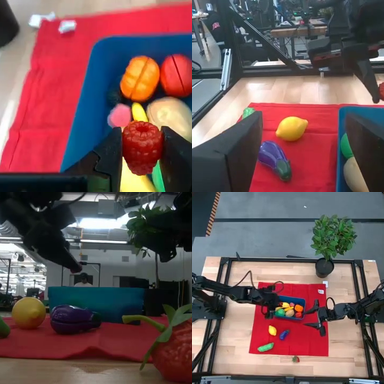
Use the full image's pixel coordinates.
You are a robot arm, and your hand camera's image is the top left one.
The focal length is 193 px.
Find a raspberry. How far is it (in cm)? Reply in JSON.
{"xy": [141, 146], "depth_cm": 8.5}
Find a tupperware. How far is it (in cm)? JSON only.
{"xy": [85, 106], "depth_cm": 18.9}
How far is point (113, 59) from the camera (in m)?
0.236
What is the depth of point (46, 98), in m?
0.272
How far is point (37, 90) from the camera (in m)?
0.282
